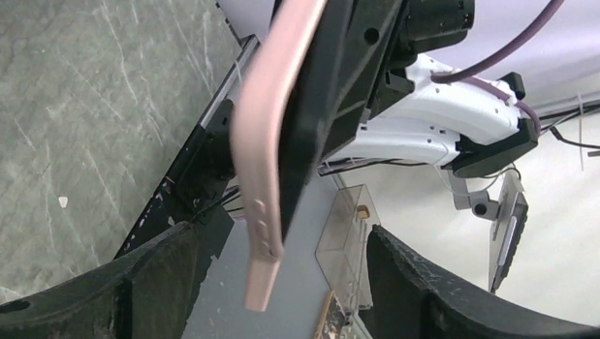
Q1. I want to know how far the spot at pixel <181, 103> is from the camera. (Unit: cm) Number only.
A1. 54.6

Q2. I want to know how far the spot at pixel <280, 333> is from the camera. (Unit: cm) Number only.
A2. 62.8

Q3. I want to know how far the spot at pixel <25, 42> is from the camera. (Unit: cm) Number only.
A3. 37.1

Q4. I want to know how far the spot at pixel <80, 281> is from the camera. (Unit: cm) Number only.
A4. 9.1

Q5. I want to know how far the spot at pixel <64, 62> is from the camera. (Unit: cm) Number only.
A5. 40.3

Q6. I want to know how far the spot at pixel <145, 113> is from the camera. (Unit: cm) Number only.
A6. 48.2

